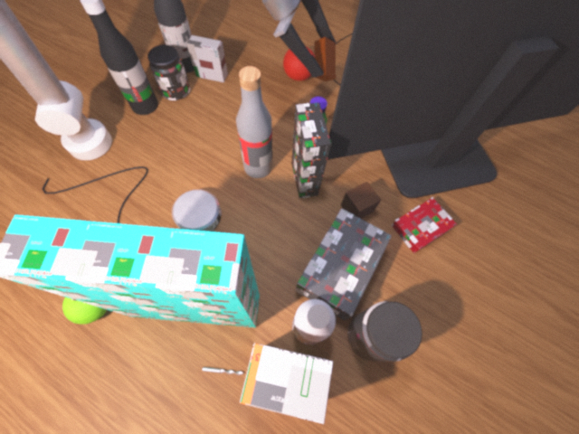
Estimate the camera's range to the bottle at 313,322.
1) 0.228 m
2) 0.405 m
2)
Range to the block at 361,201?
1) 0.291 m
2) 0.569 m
2)
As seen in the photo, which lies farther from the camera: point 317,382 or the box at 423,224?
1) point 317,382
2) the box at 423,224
2)
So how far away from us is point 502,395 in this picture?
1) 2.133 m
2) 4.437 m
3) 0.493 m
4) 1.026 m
3)
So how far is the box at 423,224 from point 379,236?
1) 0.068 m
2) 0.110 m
2)
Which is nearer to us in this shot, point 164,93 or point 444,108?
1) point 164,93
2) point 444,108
2)
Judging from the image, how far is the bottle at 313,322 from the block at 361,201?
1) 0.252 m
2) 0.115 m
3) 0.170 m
1)
